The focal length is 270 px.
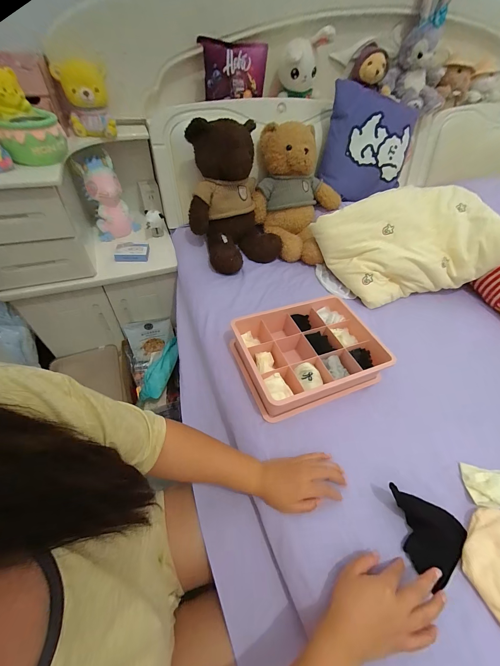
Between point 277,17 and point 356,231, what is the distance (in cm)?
72.6

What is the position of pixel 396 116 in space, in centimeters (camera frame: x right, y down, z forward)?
(48.2, -71.3, 88.5)

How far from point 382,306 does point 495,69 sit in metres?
1.27

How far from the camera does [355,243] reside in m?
0.77

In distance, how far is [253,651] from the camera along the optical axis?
0.38 metres

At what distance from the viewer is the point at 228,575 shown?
44.2cm

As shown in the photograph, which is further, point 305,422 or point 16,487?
point 305,422

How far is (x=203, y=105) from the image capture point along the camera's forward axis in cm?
82.0

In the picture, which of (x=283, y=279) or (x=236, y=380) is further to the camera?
(x=283, y=279)

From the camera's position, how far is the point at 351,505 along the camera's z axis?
1.490 ft

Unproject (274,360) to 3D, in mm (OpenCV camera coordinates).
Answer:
(54, 62, 602)

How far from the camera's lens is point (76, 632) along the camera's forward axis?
0.19 metres

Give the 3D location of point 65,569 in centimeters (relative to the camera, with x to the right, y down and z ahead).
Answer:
(-14.1, 18.1, 20.5)

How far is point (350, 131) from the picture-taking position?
2.961 feet

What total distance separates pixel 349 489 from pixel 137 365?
864 mm

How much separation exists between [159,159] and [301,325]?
0.74 metres

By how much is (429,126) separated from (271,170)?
81.5 centimetres

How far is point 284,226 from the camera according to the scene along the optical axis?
92.7 cm

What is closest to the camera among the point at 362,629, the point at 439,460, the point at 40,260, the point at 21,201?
the point at 362,629

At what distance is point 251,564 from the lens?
449 mm

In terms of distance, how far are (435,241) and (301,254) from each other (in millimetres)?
378

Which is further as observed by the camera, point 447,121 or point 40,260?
point 447,121

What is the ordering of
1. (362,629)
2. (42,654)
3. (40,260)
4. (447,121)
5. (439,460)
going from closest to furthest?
(42,654)
(362,629)
(439,460)
(40,260)
(447,121)
